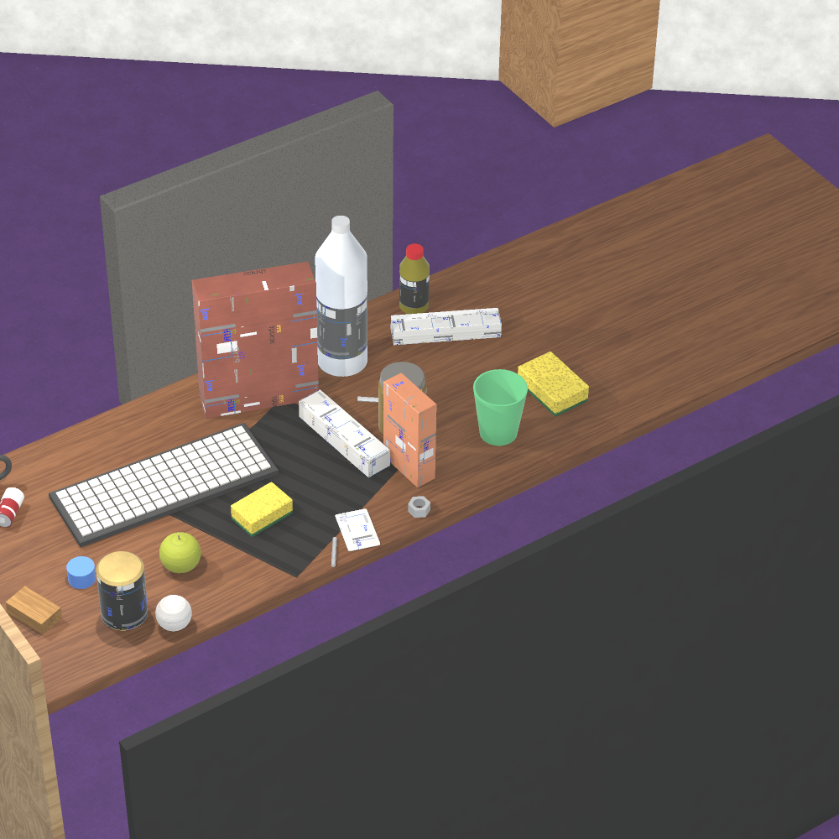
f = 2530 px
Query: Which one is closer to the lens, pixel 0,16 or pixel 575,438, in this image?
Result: pixel 575,438
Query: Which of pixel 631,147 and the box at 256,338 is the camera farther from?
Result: pixel 631,147
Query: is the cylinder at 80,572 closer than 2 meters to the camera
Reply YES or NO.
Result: NO
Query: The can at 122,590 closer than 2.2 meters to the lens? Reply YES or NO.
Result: NO
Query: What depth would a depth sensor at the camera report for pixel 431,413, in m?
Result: 4.11
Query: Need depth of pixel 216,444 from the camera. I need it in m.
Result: 4.25
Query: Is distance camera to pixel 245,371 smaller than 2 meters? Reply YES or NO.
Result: NO
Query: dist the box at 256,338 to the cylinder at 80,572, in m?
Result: 0.51
